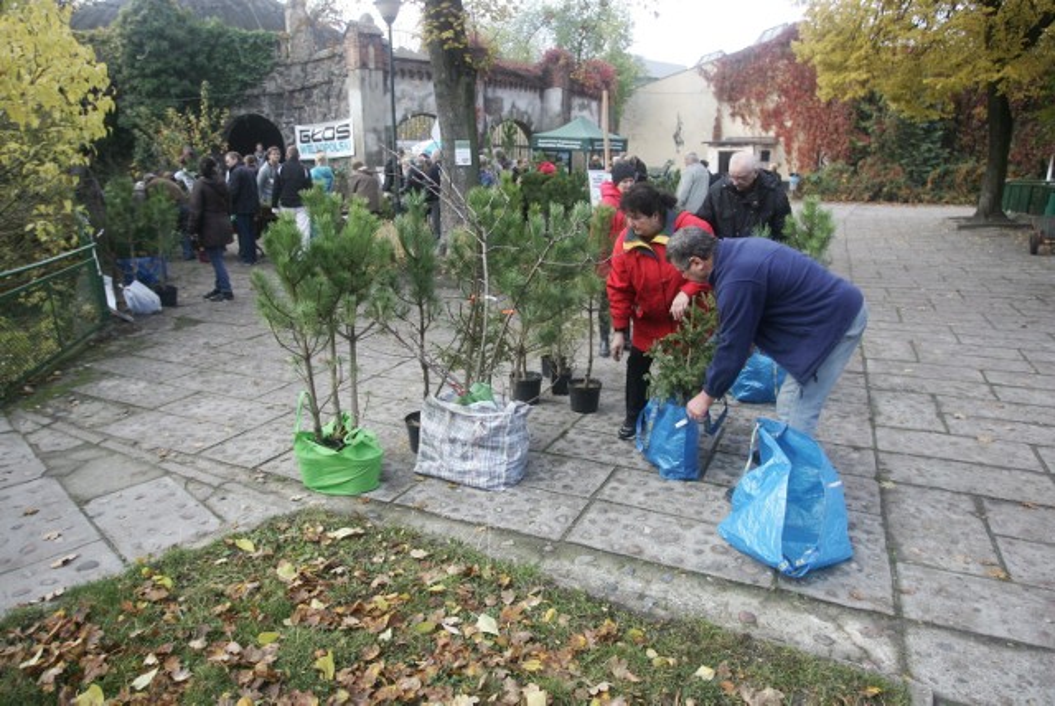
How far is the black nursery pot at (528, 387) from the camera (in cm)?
566.4
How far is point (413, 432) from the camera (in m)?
4.598
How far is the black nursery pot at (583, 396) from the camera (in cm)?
539.8
